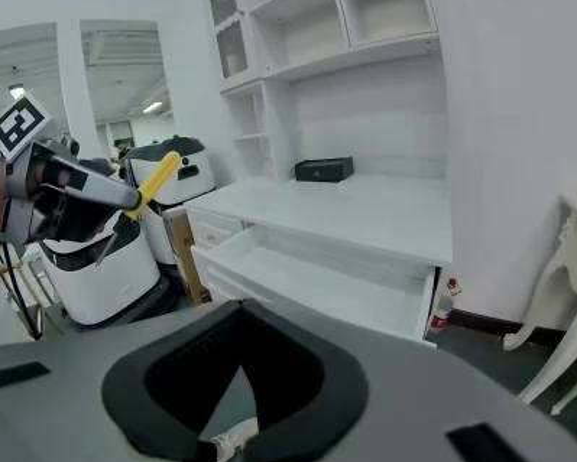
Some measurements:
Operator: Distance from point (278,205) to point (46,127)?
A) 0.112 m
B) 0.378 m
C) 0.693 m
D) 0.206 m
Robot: C) 0.693 m
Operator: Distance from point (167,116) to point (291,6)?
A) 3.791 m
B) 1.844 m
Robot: A) 3.791 m
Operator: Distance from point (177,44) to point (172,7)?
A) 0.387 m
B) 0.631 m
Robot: A) 0.387 m
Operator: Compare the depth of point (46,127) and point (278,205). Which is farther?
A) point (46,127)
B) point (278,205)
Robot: B) point (278,205)
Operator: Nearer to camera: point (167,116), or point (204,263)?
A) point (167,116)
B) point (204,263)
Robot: B) point (204,263)
